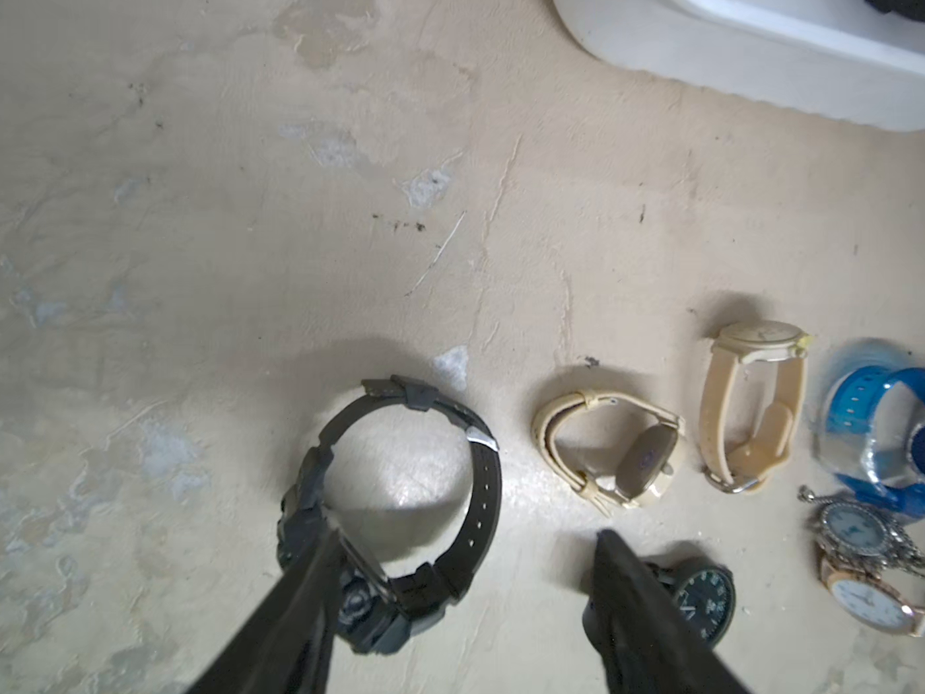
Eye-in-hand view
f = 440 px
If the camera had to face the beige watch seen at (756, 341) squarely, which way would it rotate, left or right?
right
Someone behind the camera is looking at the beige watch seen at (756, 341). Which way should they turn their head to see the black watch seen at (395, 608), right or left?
left
